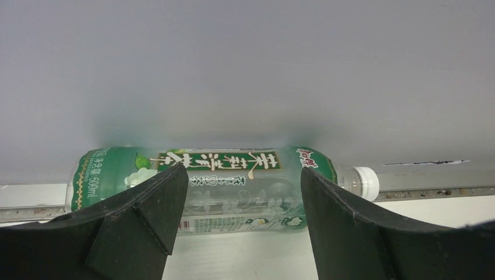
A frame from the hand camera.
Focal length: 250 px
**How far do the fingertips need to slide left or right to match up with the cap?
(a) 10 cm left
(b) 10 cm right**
b

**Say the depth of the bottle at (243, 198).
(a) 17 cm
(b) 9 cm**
a

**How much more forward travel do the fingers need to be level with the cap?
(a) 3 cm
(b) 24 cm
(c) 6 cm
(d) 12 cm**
a

